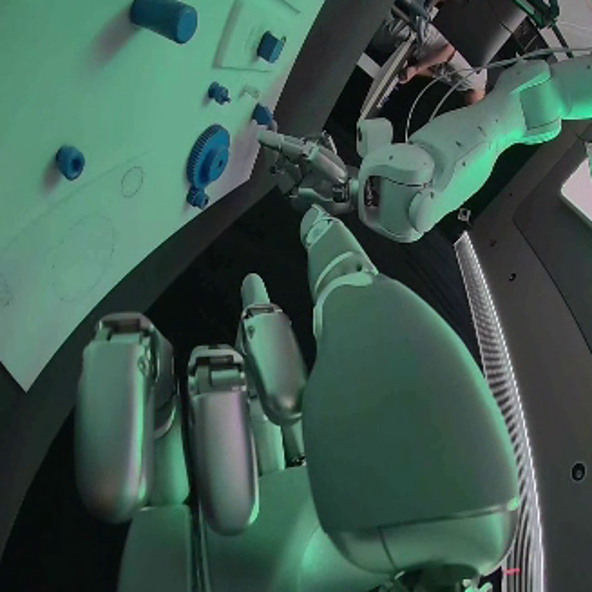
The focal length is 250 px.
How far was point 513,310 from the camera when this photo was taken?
4.523 feet

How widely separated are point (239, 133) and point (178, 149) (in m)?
0.113

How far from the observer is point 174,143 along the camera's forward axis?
196 mm

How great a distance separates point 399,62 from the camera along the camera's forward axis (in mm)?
1185

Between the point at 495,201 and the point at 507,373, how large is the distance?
6.121 feet

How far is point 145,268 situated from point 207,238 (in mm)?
153

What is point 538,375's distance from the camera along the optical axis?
3.166ft

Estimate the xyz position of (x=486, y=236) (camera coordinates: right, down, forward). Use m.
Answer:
(1.984, -0.556, 2.066)

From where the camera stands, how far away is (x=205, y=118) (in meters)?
0.214

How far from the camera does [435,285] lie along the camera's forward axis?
1.747 meters

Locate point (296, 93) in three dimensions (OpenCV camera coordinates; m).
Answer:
(-0.006, -0.281, 0.373)

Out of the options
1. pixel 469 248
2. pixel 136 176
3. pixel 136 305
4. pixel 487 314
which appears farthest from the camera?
pixel 469 248

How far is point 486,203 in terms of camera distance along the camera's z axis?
225.2 cm

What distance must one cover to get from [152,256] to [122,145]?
0.150 metres

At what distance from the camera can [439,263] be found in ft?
6.562

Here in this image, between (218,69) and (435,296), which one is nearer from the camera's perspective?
(218,69)

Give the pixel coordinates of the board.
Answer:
(40, 87)

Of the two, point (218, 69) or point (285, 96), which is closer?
point (218, 69)
